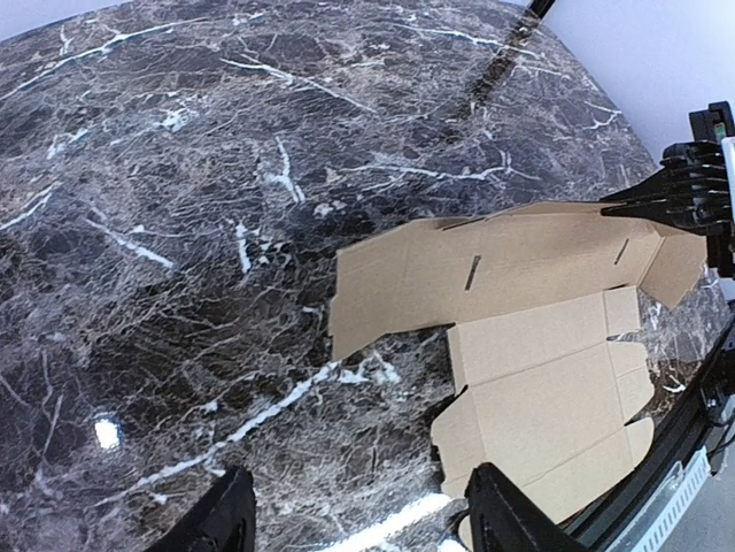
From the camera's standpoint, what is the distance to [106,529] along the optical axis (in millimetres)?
180

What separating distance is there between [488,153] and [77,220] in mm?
392

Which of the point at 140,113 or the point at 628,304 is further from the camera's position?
the point at 628,304

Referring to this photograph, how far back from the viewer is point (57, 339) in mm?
215

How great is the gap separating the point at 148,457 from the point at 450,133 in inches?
15.41

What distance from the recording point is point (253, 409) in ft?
0.78

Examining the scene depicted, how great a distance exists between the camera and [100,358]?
22.1cm

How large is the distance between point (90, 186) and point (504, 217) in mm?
308

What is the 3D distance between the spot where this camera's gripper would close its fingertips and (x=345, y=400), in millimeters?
168

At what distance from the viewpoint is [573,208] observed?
0.795 feet

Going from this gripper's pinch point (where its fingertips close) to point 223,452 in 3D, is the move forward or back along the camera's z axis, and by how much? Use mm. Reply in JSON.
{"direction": "forward", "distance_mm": 131}

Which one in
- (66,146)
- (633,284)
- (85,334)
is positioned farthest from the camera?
(633,284)

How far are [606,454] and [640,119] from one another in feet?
2.10

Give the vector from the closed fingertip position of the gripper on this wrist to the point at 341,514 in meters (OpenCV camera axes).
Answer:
(-0.013, 0.101, 0.135)

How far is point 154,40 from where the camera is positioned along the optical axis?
0.33 meters

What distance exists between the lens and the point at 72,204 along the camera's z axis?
0.826 feet

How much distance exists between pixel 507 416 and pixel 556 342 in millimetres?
85

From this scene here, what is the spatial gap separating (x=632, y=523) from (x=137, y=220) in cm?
52.4

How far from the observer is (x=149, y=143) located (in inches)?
11.37

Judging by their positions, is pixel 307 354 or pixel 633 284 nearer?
pixel 307 354

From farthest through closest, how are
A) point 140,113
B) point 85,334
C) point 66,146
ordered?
1. point 140,113
2. point 66,146
3. point 85,334

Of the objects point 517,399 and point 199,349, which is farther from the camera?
point 517,399

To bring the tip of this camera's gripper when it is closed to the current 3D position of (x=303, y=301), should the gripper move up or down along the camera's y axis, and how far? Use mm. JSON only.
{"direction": "up", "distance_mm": 37}

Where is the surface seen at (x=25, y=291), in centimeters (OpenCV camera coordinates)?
(-24.4, 1.0, 21.8)

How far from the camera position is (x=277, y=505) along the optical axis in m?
0.22

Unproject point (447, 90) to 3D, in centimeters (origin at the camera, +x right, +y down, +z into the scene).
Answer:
(10.4, -21.7, 41.5)

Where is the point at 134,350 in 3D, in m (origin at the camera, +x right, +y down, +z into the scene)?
(-0.148, 0.048, 0.231)
